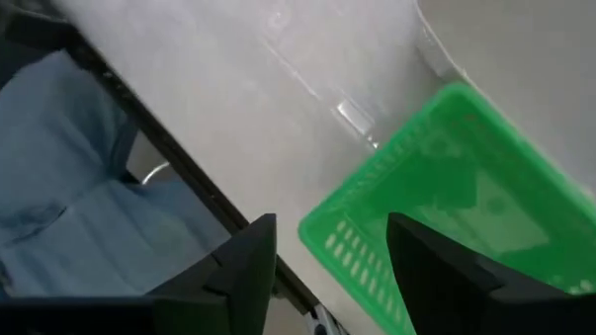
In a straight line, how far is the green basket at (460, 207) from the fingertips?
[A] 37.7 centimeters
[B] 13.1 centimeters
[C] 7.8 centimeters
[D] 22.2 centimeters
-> [B]
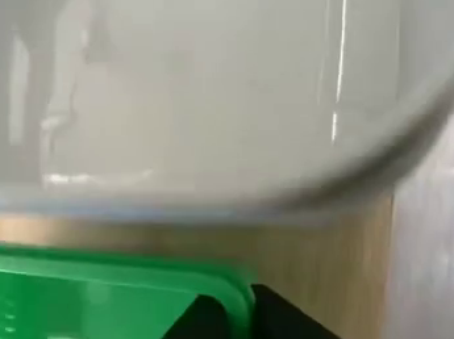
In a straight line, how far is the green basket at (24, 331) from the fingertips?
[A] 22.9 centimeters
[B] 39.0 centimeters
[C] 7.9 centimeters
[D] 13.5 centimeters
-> [D]
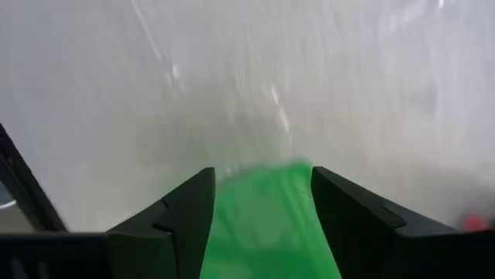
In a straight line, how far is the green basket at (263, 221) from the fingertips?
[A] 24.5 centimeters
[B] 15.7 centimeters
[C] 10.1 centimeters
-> [C]
